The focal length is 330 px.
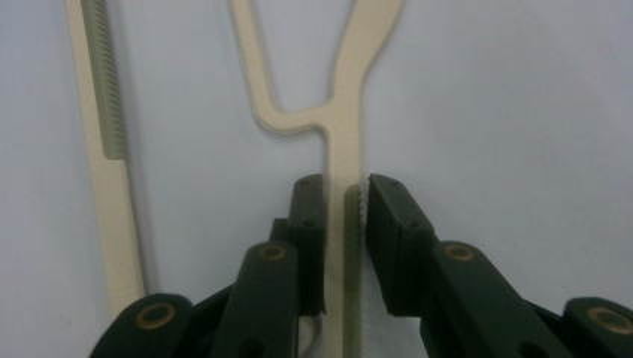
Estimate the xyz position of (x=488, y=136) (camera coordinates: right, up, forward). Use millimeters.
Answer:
(60, 15, 111)

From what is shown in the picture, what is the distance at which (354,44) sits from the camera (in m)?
0.097

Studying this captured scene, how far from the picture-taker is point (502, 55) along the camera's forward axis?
0.099 meters

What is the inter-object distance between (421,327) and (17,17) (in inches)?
6.72

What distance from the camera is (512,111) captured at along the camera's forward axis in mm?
112

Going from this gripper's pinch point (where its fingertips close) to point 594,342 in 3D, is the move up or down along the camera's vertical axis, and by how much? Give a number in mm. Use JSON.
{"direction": "down", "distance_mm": 18}

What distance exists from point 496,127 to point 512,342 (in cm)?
8.2

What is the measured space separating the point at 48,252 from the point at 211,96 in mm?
79

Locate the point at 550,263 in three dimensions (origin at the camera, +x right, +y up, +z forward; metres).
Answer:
(0.078, -0.028, 0.107)

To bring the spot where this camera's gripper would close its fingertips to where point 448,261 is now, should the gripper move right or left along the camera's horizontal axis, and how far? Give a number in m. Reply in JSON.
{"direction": "right", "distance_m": 0.018}

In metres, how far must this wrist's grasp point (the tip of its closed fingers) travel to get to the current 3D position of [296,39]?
0.061

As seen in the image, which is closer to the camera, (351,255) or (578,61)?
(351,255)

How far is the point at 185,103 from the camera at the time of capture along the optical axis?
0.099 meters

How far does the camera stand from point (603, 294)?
10.5 centimetres

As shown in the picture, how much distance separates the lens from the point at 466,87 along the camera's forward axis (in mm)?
98

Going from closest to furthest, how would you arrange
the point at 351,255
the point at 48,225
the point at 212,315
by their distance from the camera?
the point at 212,315 → the point at 351,255 → the point at 48,225

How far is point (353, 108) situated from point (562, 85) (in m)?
0.079

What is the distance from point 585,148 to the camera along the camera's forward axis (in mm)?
110

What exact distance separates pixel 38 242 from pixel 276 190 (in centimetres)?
8.8

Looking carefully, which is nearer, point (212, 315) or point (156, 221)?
point (212, 315)

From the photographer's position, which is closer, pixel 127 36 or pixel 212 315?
pixel 212 315

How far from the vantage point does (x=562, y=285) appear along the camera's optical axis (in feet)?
0.347

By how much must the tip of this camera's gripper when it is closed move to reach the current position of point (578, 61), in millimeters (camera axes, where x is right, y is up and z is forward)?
(84, 50, 1)

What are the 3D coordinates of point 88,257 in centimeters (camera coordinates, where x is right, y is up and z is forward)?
(-7.7, -2.6, 10.9)

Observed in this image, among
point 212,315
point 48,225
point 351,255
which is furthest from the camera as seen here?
point 48,225

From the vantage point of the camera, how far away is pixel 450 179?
0.361 ft

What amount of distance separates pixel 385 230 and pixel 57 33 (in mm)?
137
